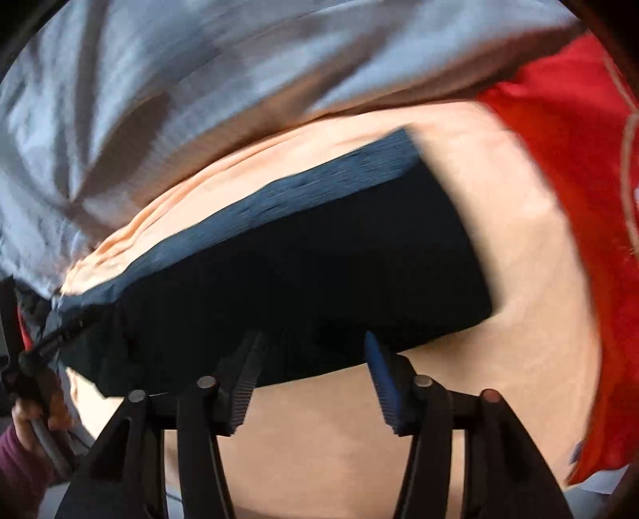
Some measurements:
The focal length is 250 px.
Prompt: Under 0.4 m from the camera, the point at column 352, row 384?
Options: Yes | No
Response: Yes

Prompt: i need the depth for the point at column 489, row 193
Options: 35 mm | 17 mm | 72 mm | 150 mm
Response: 150 mm

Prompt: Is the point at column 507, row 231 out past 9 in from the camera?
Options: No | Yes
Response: No

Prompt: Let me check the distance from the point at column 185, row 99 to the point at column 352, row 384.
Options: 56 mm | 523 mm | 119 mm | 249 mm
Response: 249 mm

